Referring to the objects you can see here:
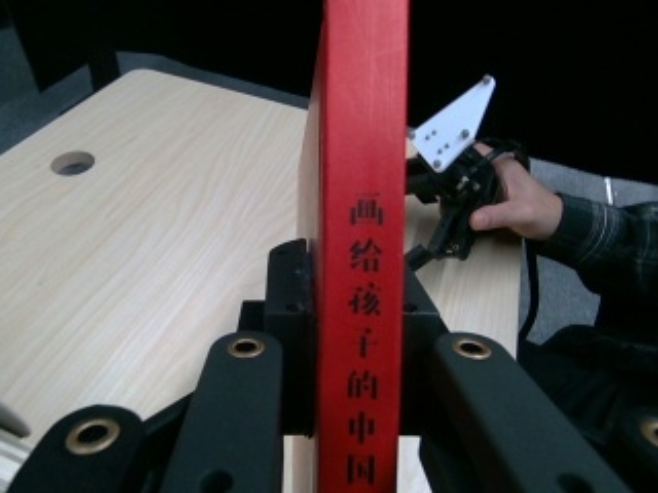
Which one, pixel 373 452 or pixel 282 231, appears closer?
pixel 373 452

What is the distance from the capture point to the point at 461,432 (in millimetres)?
63

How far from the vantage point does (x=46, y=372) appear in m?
0.330

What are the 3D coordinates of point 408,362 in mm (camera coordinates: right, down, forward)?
(14, 20, 80)

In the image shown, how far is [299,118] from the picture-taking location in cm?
63.2

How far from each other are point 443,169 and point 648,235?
23.0 centimetres

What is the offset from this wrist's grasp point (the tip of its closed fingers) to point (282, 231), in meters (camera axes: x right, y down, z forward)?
(-0.050, -0.024, 0.359)

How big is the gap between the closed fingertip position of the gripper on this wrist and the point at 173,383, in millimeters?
275

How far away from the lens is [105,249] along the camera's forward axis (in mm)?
423

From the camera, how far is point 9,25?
224.3 centimetres

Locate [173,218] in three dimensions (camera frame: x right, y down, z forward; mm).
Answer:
(-166, -30, 464)

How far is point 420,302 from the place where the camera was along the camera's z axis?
0.085 meters

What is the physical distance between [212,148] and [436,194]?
11.19 inches

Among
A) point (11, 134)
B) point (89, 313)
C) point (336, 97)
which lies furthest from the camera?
point (11, 134)

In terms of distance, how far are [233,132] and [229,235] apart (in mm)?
194

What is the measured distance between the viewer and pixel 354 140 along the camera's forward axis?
6.5 centimetres

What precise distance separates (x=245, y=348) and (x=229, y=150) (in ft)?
1.697

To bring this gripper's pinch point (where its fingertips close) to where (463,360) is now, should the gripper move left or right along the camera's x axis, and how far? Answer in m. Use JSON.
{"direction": "right", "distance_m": 0.021}

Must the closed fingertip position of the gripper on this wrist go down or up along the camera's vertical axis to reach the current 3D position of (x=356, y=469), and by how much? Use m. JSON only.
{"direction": "down", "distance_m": 0.025}

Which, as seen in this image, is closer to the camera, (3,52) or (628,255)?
(628,255)

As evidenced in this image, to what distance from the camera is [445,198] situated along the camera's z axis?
42.9cm

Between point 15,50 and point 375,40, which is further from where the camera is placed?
point 15,50

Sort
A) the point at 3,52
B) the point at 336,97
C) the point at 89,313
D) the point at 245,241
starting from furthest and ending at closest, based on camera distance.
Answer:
the point at 3,52, the point at 245,241, the point at 89,313, the point at 336,97

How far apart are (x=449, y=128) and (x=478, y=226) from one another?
91mm

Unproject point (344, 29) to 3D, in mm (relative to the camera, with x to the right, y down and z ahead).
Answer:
(2, -31, 64)

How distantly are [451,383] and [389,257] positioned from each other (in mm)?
21

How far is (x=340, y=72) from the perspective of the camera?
6.5 cm
